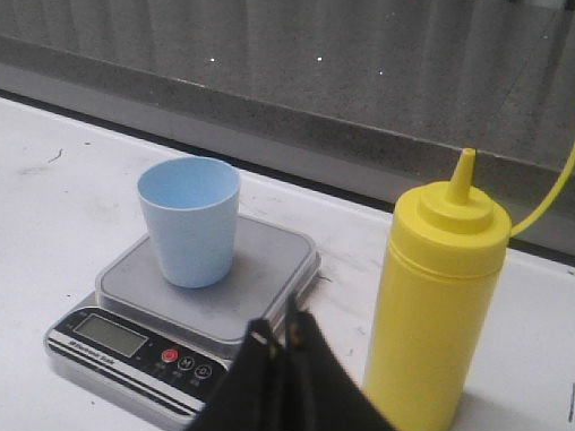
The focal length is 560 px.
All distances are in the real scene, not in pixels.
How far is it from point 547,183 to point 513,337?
141 mm

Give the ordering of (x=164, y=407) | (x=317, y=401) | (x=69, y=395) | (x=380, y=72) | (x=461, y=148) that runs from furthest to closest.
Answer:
(x=380, y=72) > (x=461, y=148) > (x=69, y=395) > (x=164, y=407) > (x=317, y=401)

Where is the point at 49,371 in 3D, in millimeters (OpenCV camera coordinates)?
(-174, 114, 406)

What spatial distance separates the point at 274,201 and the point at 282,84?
14.1cm

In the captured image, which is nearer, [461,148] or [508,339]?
[508,339]

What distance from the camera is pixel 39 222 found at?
0.559m

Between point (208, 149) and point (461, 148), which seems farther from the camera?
point (208, 149)

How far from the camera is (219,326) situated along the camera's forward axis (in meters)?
0.400

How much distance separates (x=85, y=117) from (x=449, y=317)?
0.618 m

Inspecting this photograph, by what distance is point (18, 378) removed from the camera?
1.310 ft

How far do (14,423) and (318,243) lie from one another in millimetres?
297

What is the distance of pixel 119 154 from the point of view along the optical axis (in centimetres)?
68.4

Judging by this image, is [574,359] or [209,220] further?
[574,359]

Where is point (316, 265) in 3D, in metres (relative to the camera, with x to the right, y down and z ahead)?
(0.025, 0.043, 0.483)

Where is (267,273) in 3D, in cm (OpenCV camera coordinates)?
(-1.6, 4.6, 44.9)

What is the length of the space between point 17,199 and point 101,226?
110mm

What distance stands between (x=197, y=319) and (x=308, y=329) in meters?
0.311

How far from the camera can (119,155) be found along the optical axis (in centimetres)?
68.1

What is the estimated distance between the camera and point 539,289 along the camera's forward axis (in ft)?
1.658

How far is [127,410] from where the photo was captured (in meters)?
0.381

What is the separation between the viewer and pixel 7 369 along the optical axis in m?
0.406

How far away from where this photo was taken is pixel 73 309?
43.1 cm

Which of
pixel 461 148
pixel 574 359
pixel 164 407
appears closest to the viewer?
pixel 164 407
